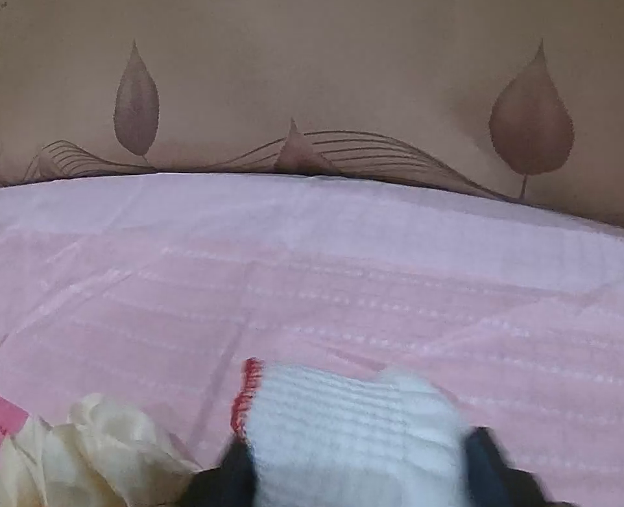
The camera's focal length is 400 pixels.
farthest of the surface at <163, 279> and the white sock near <365, 496>	The surface at <163, 279>
real distance the cream scrunchie near <85, 469> to the white sock near <365, 496>	7.3 centimetres
the pink bed near <430, 281> camera range	18.1 centimetres
the cream scrunchie near <85, 469> camera range	8.1 centimetres
the surface at <442, 276> depth from viewpoint	18.3 centimetres
